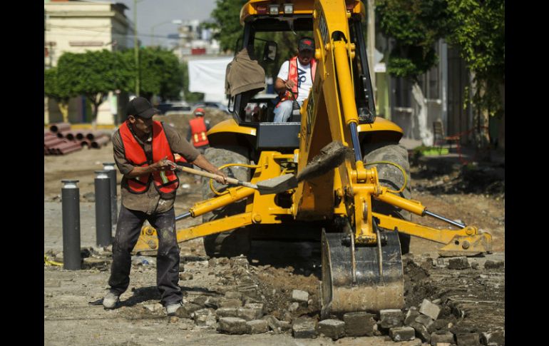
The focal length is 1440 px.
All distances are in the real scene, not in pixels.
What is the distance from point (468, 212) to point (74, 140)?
1363 inches

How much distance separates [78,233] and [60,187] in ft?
55.2

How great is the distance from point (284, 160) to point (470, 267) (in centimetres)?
225

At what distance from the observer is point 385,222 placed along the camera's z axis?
46.6 feet

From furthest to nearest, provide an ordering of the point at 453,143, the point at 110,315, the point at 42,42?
the point at 453,143 > the point at 110,315 > the point at 42,42

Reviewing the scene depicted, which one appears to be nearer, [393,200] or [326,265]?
[326,265]

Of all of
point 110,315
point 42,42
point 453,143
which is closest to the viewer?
point 42,42

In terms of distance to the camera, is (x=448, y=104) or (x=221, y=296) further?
(x=448, y=104)

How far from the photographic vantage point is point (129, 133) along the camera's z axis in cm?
1279

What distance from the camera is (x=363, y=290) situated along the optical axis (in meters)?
10.7

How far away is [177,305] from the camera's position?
40.9 feet

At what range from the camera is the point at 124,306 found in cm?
1300

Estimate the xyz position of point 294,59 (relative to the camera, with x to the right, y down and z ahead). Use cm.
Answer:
(22, -121, 1537)

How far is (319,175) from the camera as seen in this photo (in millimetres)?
11408

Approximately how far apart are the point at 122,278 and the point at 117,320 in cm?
89

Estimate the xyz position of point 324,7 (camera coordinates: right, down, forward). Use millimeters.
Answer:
(412, -1355, 11800)

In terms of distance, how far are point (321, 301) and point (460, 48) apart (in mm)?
16414

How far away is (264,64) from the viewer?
1675 centimetres

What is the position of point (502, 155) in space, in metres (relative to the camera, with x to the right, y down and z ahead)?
(6.18, -0.46, 39.12)

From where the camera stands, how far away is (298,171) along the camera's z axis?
13.1 metres

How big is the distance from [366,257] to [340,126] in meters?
0.99

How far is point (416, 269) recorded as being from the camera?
14.6 metres

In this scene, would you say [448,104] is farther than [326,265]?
Yes
